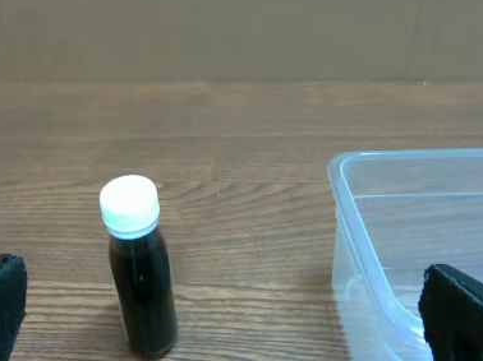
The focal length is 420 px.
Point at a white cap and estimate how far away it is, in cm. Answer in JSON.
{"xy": [128, 195], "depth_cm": 21.3}
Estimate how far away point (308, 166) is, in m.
0.427
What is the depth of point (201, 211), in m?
0.370
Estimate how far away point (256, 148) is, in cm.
45.8
